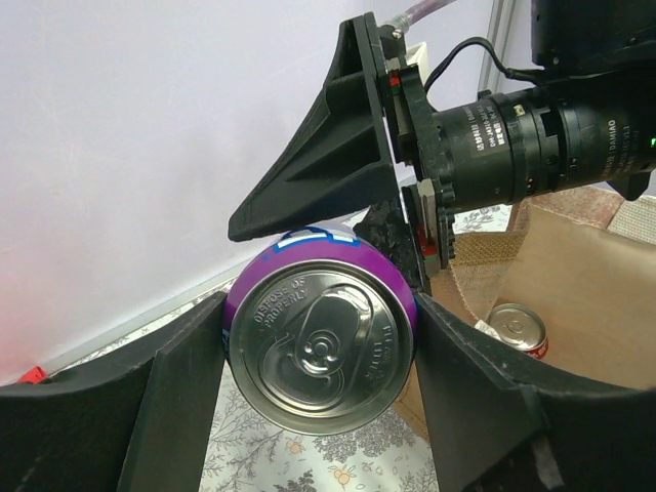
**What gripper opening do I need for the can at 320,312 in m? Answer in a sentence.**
The real width of the can at 320,312 is roughly 0.061 meters.

